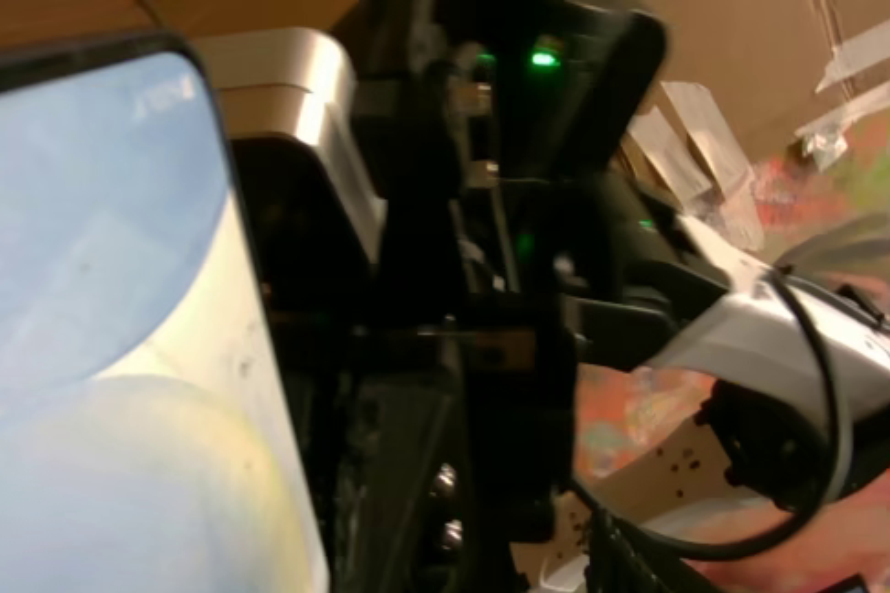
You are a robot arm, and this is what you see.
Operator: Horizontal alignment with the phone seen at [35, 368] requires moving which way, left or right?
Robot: Left for the phone seen at [35, 368].
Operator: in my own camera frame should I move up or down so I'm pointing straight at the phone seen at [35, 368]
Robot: In the picture, up.
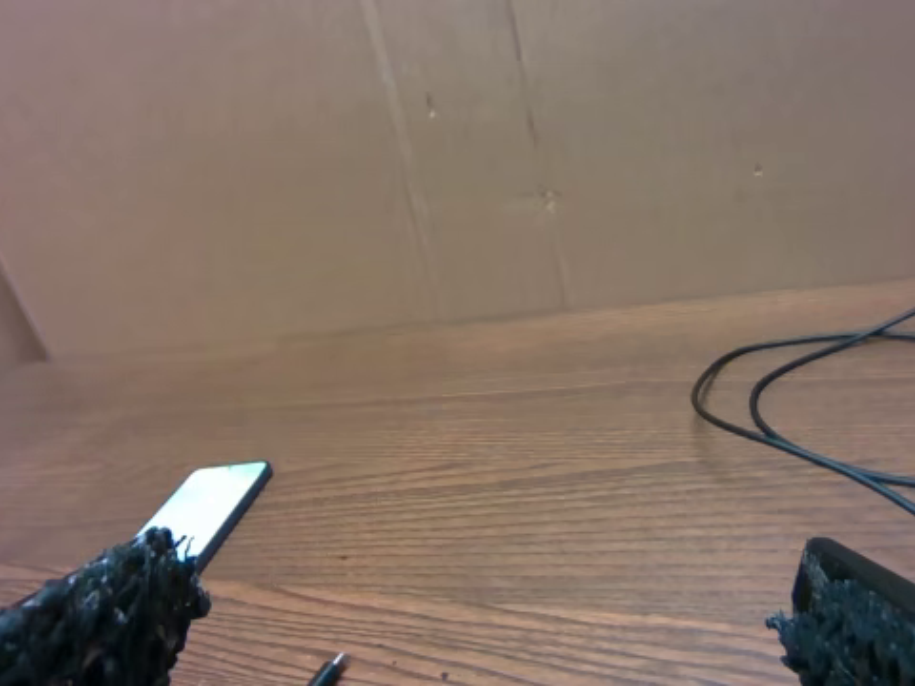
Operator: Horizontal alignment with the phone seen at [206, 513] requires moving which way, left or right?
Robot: Left for the phone seen at [206, 513].
